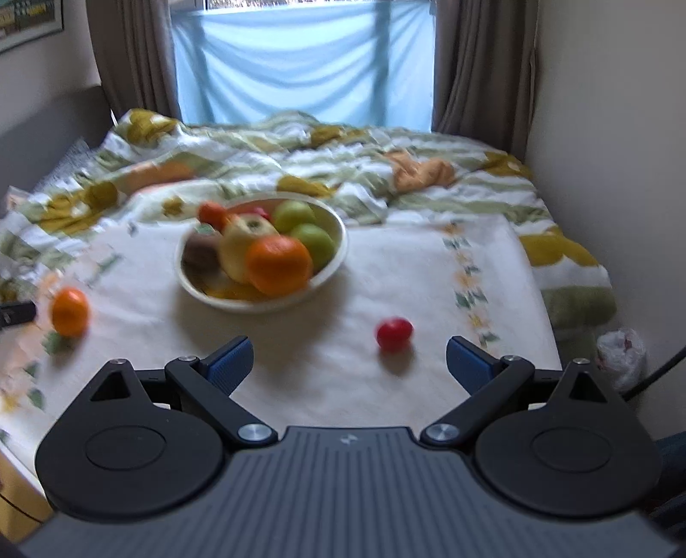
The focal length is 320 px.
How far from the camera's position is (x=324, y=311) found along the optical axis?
0.308 m

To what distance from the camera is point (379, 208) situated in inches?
29.51

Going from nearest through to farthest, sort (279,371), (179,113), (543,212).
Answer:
1. (279,371)
2. (543,212)
3. (179,113)

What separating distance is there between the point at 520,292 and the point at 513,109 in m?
1.210

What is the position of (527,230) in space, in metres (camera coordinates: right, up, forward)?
(0.443, 0.082, 0.699)

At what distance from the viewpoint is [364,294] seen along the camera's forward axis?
0.325 metres

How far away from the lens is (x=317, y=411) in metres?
0.231

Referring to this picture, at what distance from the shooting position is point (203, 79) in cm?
132.5

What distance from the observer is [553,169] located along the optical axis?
95.1 cm

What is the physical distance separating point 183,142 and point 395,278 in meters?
0.887

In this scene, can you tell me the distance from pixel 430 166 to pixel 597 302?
2.003 feet

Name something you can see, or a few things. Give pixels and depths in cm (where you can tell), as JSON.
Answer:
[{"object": "lone orange", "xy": [70, 311]}, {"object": "bowl", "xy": [335, 266], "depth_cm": 30.9}, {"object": "red fruit", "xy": [395, 334], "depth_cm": 26.5}]

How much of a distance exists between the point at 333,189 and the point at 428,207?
25.1cm

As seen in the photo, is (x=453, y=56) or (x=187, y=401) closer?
(x=187, y=401)

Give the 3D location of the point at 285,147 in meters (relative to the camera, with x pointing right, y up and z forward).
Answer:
(-0.216, 0.408, 1.060)

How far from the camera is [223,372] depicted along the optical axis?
0.325ft

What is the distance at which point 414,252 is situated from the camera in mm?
376
